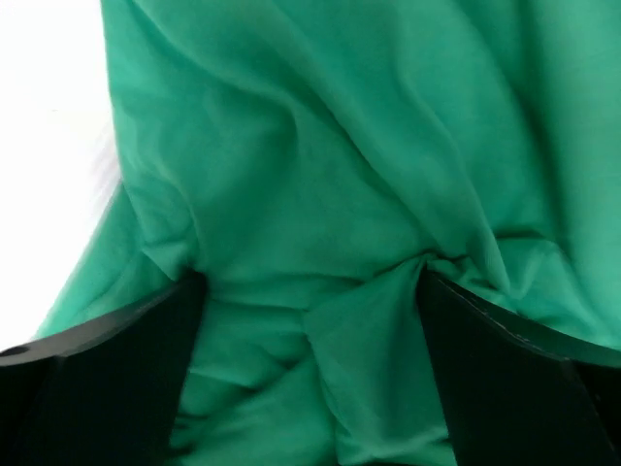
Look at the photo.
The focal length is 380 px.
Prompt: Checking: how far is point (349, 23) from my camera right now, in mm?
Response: 115 millimeters

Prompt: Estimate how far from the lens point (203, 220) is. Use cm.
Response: 13 centimeters

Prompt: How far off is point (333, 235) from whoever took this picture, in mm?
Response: 128 millimeters

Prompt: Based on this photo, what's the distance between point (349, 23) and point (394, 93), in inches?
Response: 1 inch

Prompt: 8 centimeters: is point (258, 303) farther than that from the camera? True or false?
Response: true

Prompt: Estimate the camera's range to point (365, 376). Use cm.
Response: 13 centimeters

